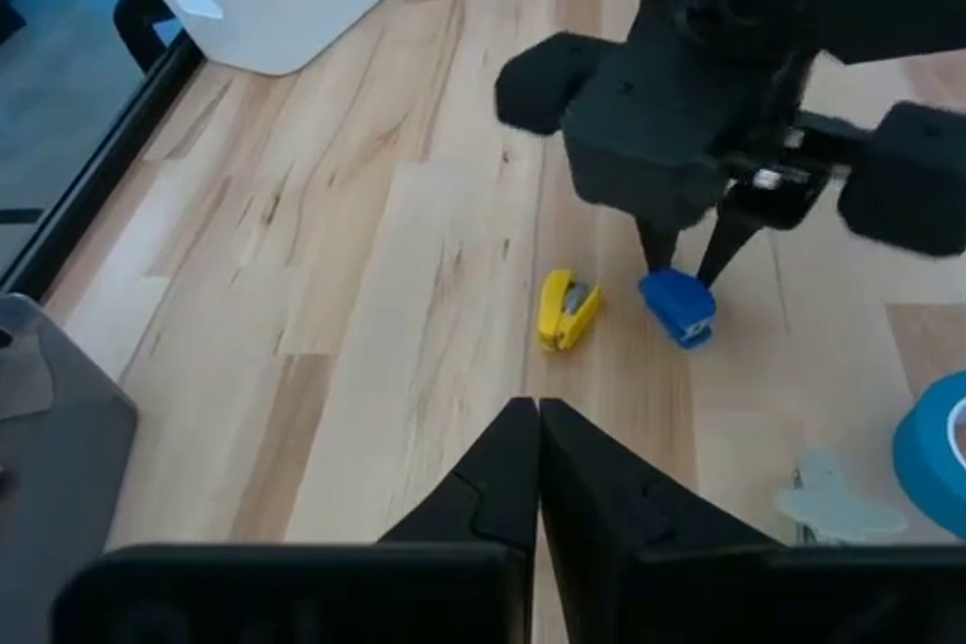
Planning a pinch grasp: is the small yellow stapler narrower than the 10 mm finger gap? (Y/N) N
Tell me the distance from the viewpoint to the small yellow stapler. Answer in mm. 289 mm
